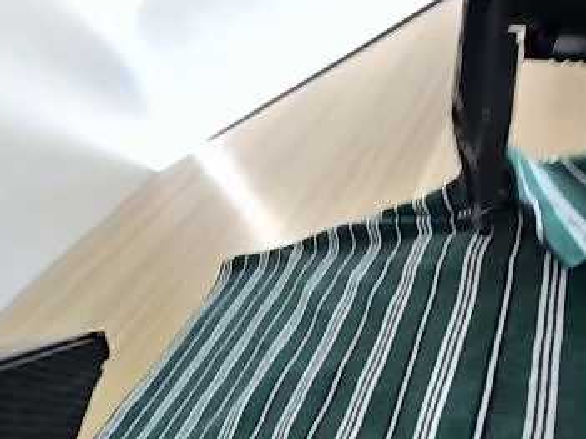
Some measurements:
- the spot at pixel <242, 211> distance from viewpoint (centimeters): 49.5
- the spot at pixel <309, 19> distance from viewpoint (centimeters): 85.8
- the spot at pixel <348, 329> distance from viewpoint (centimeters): 25.5
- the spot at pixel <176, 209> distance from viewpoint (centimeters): 64.4
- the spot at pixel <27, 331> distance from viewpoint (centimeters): 56.4
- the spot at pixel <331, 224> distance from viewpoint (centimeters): 36.4
